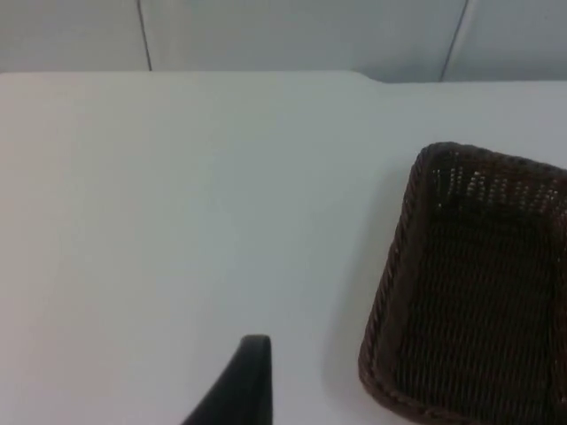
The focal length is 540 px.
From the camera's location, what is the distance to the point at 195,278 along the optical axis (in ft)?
1.73

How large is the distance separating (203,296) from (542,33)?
562 mm

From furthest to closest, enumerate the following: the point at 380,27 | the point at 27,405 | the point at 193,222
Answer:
the point at 380,27
the point at 193,222
the point at 27,405

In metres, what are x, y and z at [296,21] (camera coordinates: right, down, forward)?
(0.011, -0.246, 0.669)

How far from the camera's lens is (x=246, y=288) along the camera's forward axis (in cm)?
52.4

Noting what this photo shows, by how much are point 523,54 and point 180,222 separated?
52.3cm

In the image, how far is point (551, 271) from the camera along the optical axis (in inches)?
21.35

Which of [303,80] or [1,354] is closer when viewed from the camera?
[1,354]

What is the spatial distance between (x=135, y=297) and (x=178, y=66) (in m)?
0.34

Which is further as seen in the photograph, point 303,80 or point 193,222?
point 303,80

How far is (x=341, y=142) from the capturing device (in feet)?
2.14

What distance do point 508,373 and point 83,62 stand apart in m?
0.60

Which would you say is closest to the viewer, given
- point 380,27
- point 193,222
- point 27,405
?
point 27,405

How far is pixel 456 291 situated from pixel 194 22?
43.4cm

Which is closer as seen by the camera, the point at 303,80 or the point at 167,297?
the point at 167,297

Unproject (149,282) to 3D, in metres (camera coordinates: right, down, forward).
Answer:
(-0.132, 0.058, 0.522)

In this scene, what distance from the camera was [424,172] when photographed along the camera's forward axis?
21.49 inches

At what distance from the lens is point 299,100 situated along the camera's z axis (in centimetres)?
69.5

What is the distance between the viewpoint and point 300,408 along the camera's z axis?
17.99 inches

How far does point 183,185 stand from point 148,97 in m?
0.15

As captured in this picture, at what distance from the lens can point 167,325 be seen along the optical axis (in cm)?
49.6

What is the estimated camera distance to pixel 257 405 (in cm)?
8.9

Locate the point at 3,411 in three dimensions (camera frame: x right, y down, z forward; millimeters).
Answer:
(-230, 153, 443)
